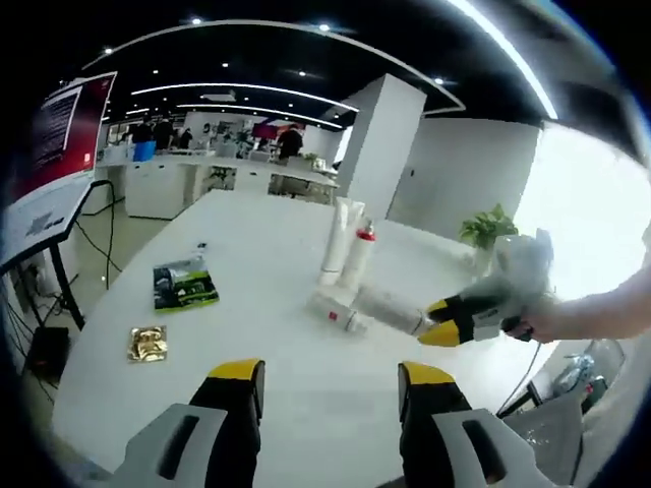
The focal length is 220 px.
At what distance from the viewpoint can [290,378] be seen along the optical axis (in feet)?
0.817

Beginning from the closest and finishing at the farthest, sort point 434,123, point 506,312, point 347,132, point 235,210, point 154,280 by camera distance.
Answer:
point 506,312 < point 154,280 < point 235,210 < point 434,123 < point 347,132

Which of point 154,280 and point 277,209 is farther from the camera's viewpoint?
point 277,209

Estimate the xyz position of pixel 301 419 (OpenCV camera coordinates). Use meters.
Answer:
(-0.037, 0.178, 0.202)

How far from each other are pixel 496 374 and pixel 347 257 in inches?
17.41

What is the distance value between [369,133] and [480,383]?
2.793m

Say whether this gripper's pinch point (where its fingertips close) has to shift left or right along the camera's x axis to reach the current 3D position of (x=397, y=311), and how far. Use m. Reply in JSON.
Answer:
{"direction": "right", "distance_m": 0.073}

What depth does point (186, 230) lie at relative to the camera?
1.663ft

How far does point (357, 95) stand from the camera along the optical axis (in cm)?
322.6

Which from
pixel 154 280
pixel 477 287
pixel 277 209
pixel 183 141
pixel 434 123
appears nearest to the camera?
pixel 477 287

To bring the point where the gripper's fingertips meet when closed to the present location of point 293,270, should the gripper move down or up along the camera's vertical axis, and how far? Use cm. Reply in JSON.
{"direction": "up", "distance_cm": 3.8}

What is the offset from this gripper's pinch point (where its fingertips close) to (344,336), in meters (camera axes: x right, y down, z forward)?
(0.021, 0.068, 0.225)

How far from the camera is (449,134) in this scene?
2.546m

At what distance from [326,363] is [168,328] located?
9.55 inches

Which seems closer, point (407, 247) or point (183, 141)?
point (407, 247)

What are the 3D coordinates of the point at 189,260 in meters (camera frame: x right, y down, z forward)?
(-0.312, -0.011, 0.391)

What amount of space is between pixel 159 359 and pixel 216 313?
0.415ft

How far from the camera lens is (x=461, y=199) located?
7.969 feet

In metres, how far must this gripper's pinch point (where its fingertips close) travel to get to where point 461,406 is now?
0.084

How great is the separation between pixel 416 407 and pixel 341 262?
393mm

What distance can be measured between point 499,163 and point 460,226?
105.0cm

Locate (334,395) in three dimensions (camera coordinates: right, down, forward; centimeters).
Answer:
(0.1, 16.9, 24.3)

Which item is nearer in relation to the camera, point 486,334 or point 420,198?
point 486,334

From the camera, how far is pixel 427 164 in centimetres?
297.0

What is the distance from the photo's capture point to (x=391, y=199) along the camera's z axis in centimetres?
289.2

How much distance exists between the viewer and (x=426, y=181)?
118.00 inches

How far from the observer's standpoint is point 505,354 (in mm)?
400
